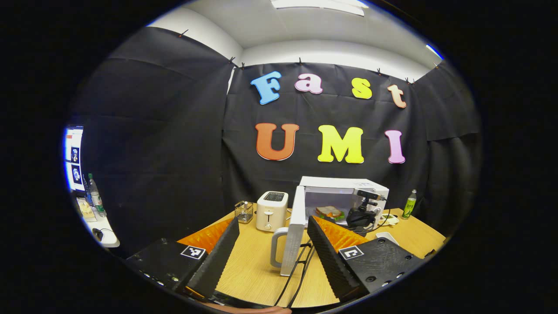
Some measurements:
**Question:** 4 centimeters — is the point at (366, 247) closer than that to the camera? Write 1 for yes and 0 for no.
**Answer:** 0

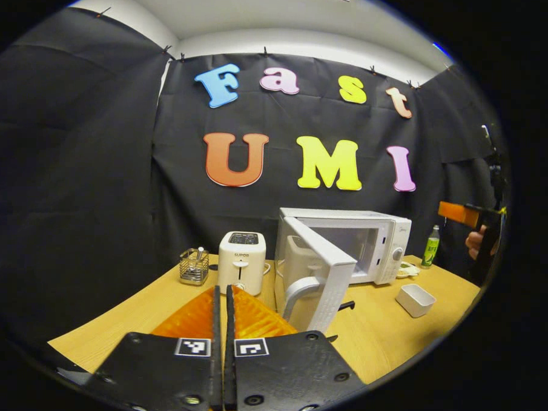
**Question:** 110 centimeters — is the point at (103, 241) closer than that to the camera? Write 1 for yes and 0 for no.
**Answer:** 1

